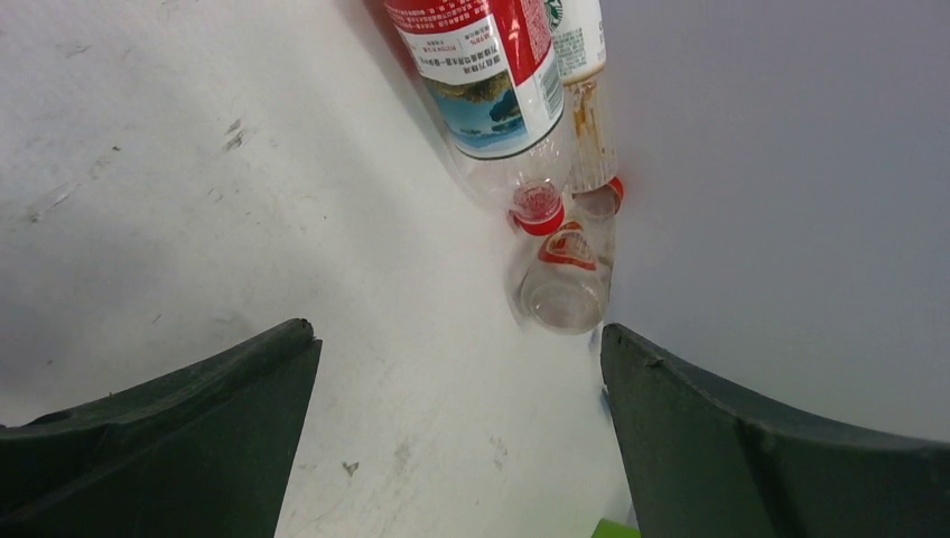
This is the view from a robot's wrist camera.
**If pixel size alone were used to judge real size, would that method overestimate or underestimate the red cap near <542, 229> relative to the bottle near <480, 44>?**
underestimate

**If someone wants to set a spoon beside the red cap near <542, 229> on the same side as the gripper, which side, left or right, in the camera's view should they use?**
left

